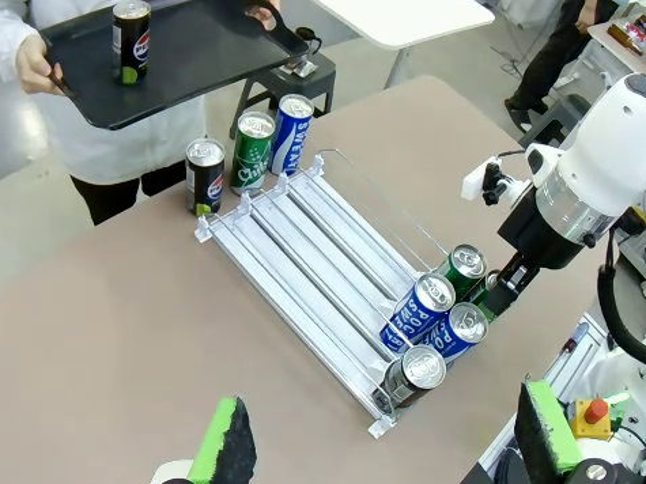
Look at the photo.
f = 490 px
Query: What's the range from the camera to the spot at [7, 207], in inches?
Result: 62.0
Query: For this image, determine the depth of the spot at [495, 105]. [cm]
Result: 271.0
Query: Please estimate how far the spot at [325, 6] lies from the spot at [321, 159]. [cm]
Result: 62.6
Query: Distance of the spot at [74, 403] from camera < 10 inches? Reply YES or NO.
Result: NO.
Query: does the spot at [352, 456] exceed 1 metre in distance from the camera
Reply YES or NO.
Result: NO.
